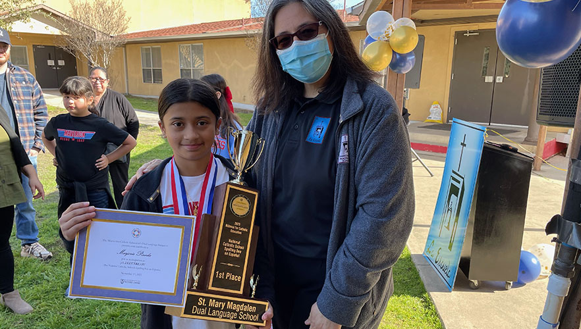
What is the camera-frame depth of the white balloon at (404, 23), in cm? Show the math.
Edge pixels: (393, 23), (415, 24)
Actual span parallel to the image plane ≈ 30.0 cm
Span in pixels = sqrt((415 - 393)^2 + (24 - 23)^2) = 22 px
Focal length ≈ 380 px
Distance = focal length * actual span / span in pixels = 380 * 30.0 / 22 = 518.2 cm
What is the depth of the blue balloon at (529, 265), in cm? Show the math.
Edge pixels: (527, 251), (523, 284)
Actual span parallel to the image plane ≈ 29.0 cm
Span in pixels = sqrt((527 - 523)^2 + (284 - 251)^2) = 33 px
Distance = focal length * actual span / span in pixels = 380 * 29.0 / 33 = 333.9 cm
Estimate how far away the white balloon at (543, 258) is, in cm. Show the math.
Edge pixels: (541, 243), (541, 276)
Actual span parallel to the image plane ≈ 31.0 cm
Span in pixels = 276 - 243 = 33 px
Distance = focal length * actual span / span in pixels = 380 * 31.0 / 33 = 357.0 cm
